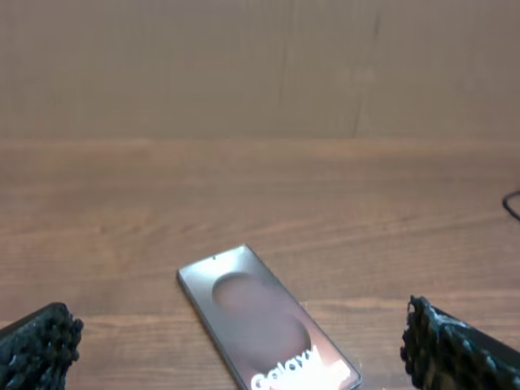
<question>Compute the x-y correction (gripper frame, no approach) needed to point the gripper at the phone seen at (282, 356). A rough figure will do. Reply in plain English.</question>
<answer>For a straight-on approach to the phone seen at (282, 356), shift the end effector 29 mm right and 150 mm down.</answer>
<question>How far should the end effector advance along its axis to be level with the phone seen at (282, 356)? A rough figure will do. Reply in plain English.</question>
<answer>In the gripper's forward direction, the gap from the tips to the phone seen at (282, 356) measures 110 mm.</answer>
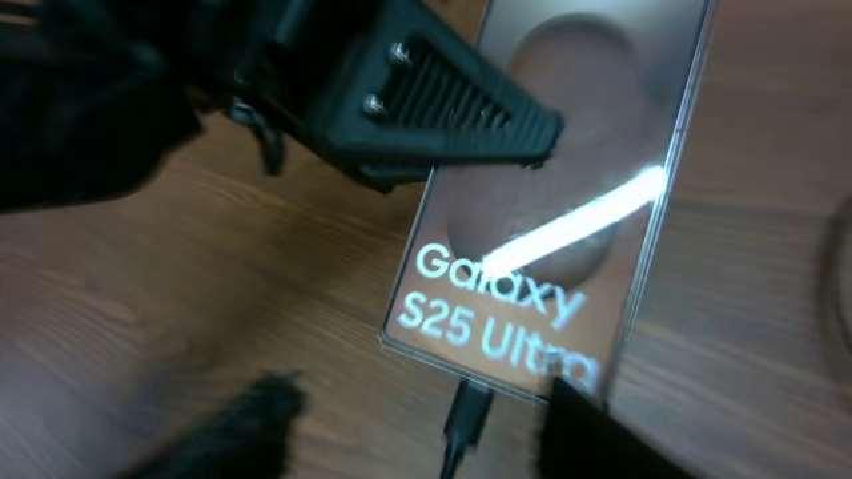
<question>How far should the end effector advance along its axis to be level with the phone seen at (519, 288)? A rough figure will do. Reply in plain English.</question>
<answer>In the gripper's forward direction, the gap from the tips to the phone seen at (519, 288) measures 49 mm.</answer>
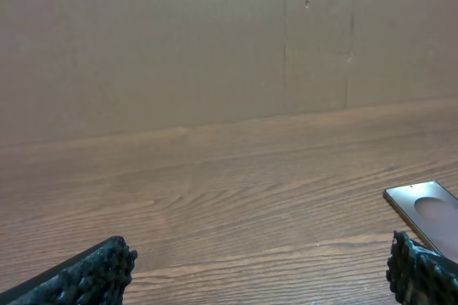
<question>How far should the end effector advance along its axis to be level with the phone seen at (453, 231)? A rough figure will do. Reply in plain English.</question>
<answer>In the gripper's forward direction, the gap from the tips to the phone seen at (453, 231) measures 166 mm.</answer>
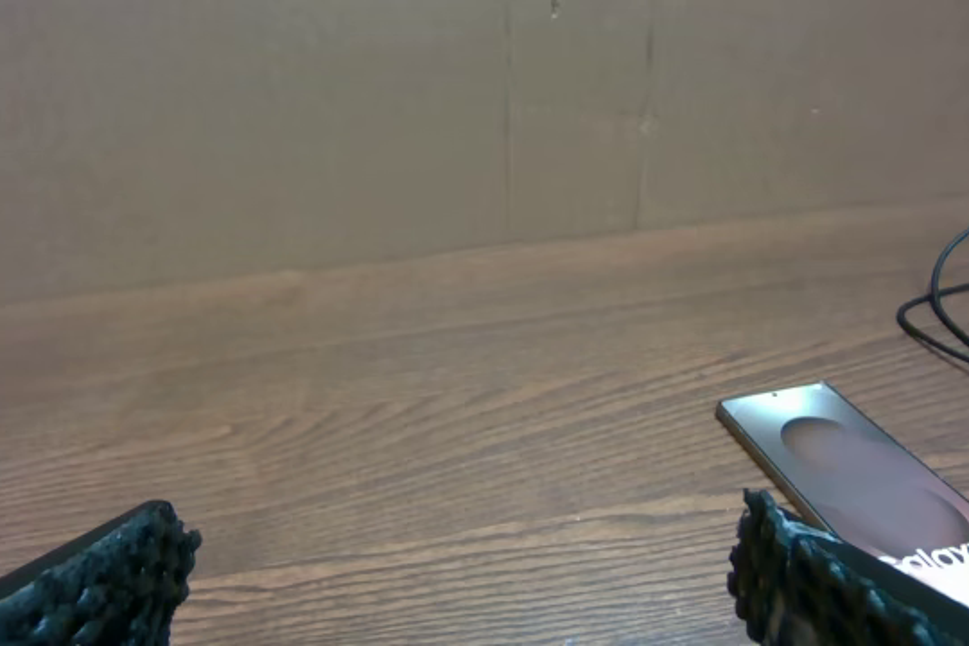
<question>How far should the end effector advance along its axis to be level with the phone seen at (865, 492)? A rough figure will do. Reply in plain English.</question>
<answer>In the gripper's forward direction, the gap from the tips to the phone seen at (865, 492) measures 165 mm.</answer>
